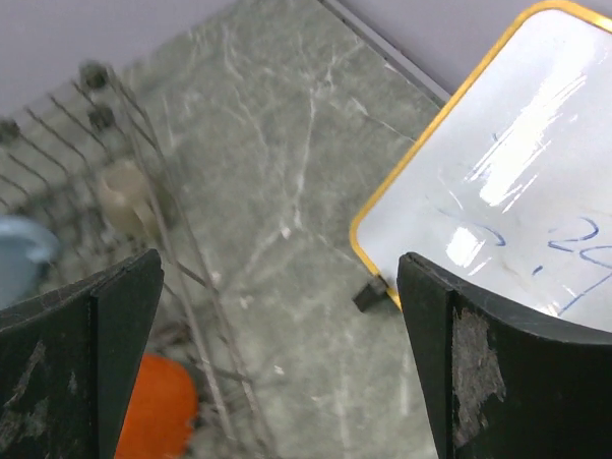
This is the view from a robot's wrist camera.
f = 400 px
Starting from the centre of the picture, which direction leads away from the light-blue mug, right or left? right
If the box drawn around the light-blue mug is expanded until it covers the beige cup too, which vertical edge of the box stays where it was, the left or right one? left
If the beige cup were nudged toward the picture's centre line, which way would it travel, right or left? right
